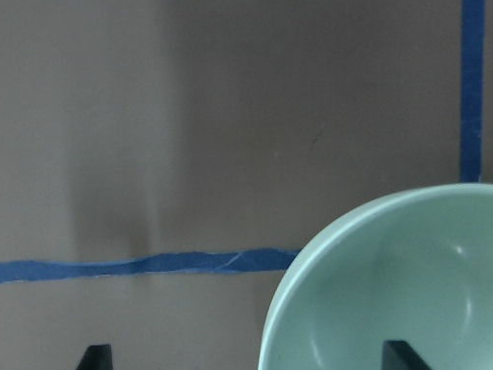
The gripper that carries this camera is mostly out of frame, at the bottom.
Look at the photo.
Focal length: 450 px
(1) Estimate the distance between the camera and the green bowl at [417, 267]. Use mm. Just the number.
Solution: 193
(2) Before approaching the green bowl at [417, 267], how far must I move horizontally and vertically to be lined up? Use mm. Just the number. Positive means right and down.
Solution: 76, -21
